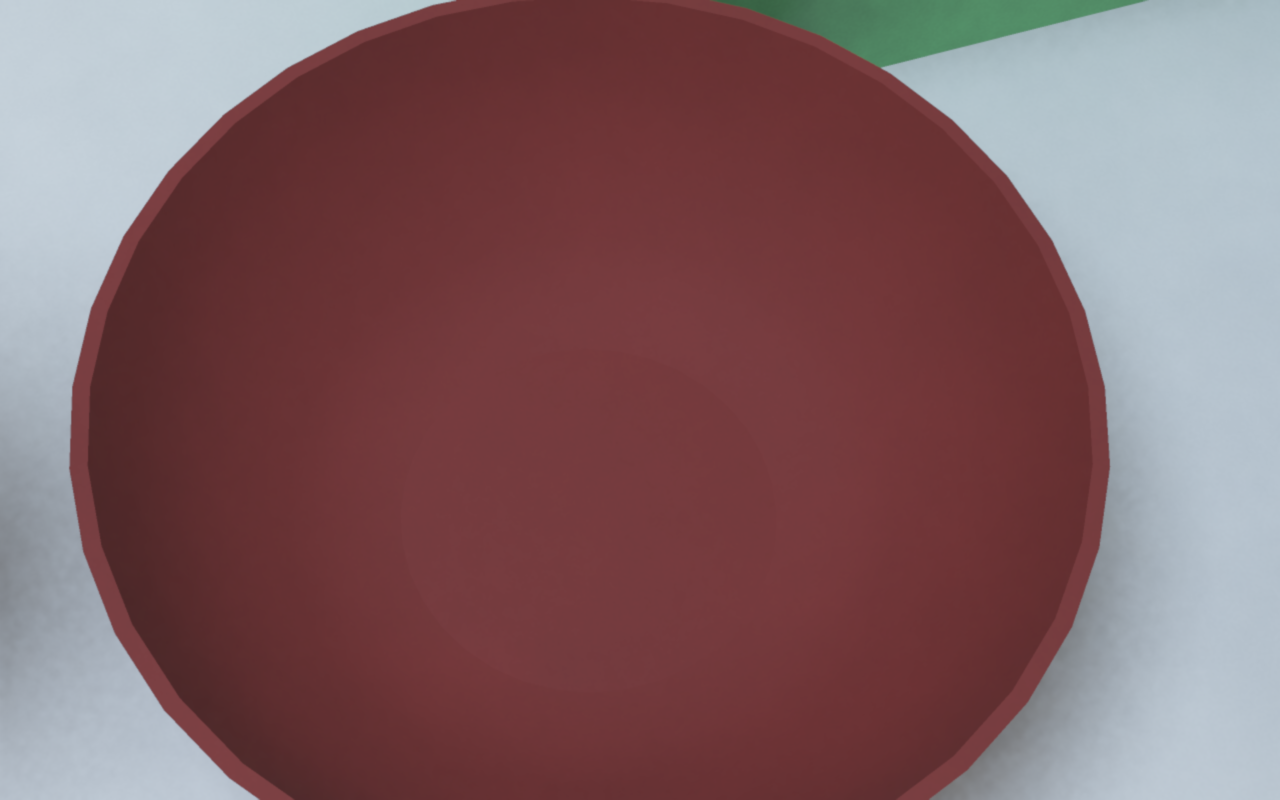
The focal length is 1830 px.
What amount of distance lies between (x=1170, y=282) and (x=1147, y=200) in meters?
0.021

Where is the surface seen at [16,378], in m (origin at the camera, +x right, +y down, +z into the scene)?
(-0.127, -0.004, 0.374)

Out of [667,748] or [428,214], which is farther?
[428,214]

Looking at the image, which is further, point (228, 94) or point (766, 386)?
point (228, 94)

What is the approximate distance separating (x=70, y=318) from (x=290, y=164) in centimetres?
6.6

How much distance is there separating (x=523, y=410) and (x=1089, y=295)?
125 mm

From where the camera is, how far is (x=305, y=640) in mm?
334

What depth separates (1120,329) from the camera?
0.392 m

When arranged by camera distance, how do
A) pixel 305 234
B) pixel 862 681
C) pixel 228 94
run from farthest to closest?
1. pixel 228 94
2. pixel 305 234
3. pixel 862 681

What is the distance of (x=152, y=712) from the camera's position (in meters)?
0.343

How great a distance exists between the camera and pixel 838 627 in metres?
0.346

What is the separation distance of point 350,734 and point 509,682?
0.117ft

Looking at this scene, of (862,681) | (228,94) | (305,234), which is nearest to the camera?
(862,681)

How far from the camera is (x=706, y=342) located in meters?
0.379

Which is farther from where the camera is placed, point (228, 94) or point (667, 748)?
point (228, 94)

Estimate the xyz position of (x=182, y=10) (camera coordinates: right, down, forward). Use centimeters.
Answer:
(-10.5, -8.9, 42.1)

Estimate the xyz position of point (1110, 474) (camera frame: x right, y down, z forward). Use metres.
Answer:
(0.096, 0.015, 0.376)

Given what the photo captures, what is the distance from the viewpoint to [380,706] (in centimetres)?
33.2

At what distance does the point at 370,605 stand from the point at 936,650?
0.350 ft

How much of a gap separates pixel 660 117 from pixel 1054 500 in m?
0.113

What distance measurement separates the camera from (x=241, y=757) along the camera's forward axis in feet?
0.933

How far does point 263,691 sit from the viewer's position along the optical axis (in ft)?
1.033

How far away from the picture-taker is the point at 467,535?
1.176ft
